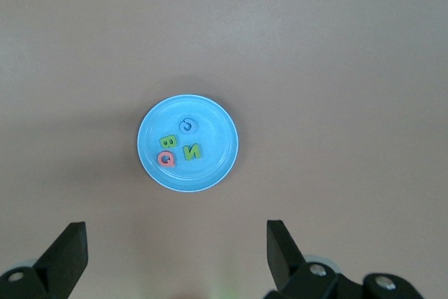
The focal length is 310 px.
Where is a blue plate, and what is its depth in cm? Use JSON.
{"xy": [187, 138], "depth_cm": 61.8}
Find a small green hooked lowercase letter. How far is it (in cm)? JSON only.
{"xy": [192, 153], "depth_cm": 61.7}
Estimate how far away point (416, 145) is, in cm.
62.5
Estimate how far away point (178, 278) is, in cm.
67.7
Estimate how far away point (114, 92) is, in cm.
60.7
